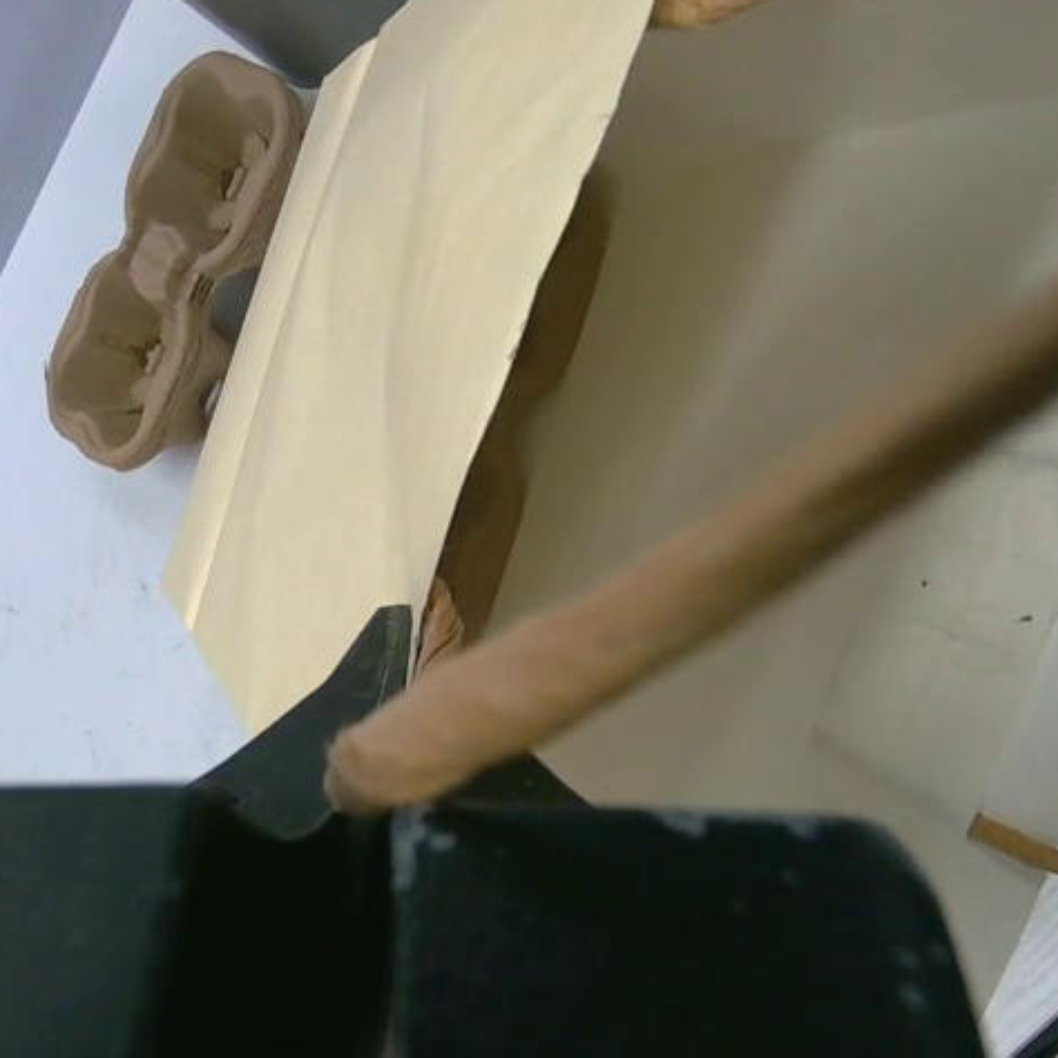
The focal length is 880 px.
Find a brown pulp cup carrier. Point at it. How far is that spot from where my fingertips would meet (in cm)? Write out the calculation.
Where the fingertips would meet: at (414, 633), depth ≈ 14.9 cm
Brown pulp cup carrier: at (139, 360), depth ≈ 50.0 cm
Ahead = object depth - fingertip depth = 50.0 - 14.9 = 35.1 cm
Right of the fingertips ≈ -16.9 cm
Down from the fingertips ≈ -11.5 cm
Total distance = √(ahead² + right² + down²) = √(35.1² + (-16.9)² + (-11.5)²) = 40.6 cm
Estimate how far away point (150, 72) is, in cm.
55.6
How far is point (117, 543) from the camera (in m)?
0.52
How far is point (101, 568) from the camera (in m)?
0.53
